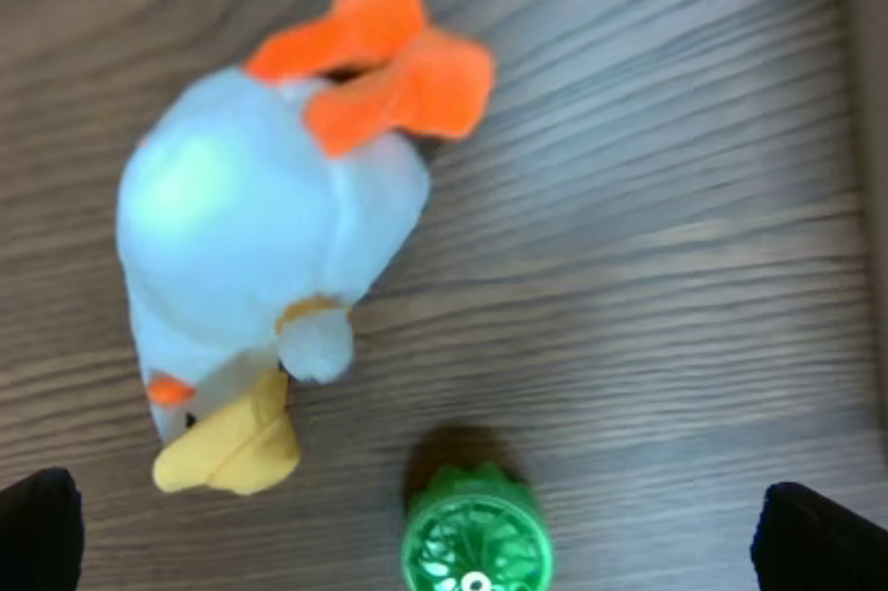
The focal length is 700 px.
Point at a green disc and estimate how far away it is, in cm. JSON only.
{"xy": [474, 545], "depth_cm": 22.6}
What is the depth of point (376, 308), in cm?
24.0
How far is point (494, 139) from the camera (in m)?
0.23
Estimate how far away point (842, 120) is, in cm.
21.8
